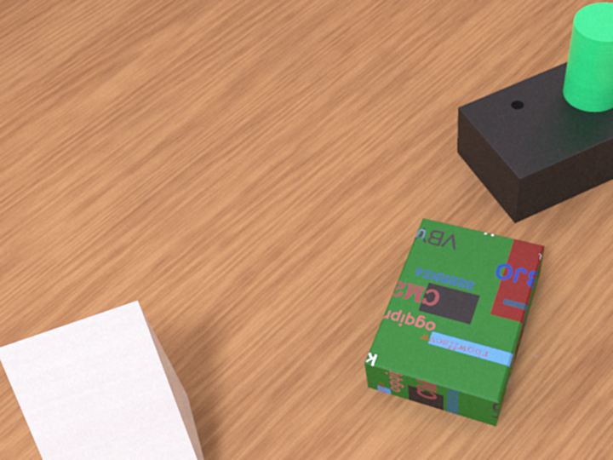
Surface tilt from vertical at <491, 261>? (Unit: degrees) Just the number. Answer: 90
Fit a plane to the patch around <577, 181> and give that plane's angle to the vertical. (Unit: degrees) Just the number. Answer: 0
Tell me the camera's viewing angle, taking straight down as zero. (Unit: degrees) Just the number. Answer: 39
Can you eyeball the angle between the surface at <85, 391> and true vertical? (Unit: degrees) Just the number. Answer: 38
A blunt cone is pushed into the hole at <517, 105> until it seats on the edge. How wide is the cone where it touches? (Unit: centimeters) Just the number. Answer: 0.5
